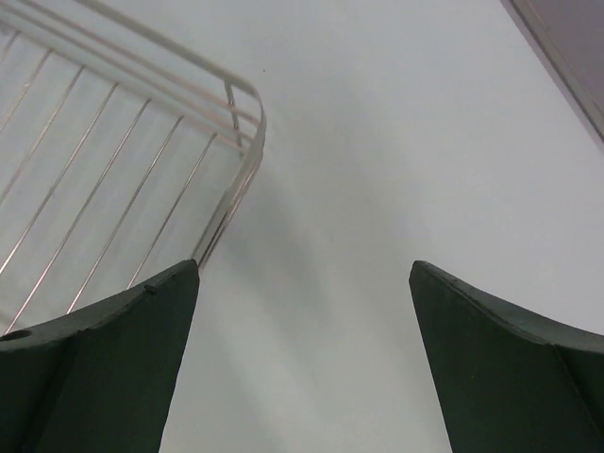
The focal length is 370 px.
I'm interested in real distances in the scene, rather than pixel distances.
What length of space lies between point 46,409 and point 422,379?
27.8 centimetres

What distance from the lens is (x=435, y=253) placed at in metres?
0.303

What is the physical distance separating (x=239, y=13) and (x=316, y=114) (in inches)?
4.61

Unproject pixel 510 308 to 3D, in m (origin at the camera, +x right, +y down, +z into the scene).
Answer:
(0.053, 0.022, 0.097)

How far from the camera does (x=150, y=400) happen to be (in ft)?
0.352

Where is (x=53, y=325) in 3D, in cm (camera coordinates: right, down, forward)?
(-5.9, 2.3, 8.6)

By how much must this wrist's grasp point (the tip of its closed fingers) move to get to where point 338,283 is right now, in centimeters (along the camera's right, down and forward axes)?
(2.5, 2.9, 15.1)

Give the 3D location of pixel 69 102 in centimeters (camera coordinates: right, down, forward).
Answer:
(-20.6, -10.6, 31.7)

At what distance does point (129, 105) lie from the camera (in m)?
0.320

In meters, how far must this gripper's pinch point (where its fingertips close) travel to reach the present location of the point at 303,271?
0.153

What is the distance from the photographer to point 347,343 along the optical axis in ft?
0.966

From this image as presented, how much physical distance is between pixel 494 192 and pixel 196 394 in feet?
0.955

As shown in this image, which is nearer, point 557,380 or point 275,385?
point 557,380

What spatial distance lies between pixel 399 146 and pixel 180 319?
241mm

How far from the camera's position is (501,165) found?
0.313m

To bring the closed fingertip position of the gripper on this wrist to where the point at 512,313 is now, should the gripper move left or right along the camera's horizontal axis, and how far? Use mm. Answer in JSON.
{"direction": "right", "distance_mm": 52}

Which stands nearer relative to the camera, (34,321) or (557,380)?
(557,380)

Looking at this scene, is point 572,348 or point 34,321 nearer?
point 572,348

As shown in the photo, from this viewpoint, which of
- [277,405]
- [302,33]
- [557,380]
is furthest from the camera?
[302,33]

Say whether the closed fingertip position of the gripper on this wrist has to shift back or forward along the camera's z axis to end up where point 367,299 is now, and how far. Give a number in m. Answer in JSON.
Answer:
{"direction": "forward", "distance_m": 0.149}

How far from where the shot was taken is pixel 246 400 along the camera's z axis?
0.290 meters

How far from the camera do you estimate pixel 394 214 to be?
12.09 inches

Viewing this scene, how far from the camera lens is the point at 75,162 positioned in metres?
0.310

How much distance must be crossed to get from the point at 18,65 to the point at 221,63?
17.7 cm

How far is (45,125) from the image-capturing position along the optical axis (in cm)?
31.2

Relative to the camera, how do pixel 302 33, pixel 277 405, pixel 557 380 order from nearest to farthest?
pixel 557 380 → pixel 277 405 → pixel 302 33

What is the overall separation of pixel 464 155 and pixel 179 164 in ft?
0.788
